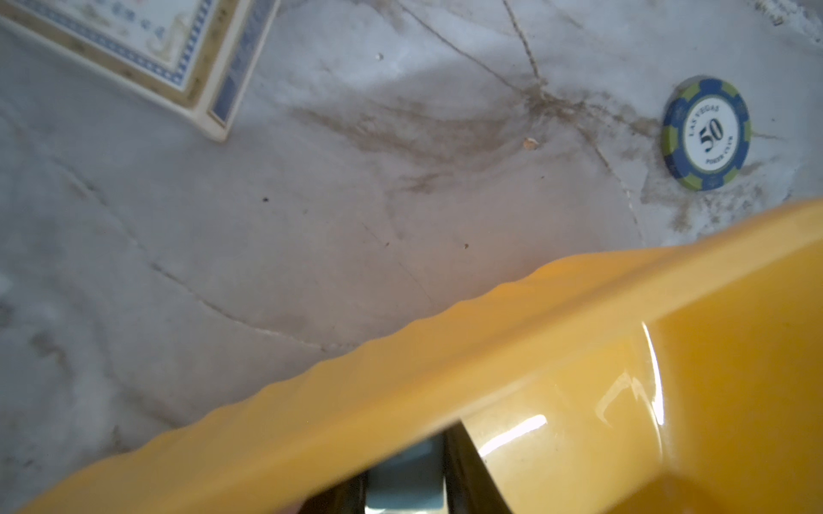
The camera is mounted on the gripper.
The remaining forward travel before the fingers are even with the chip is 6.1 cm.
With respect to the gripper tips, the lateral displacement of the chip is 11.6 cm right.
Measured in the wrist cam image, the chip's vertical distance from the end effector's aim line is 8.4 cm up.
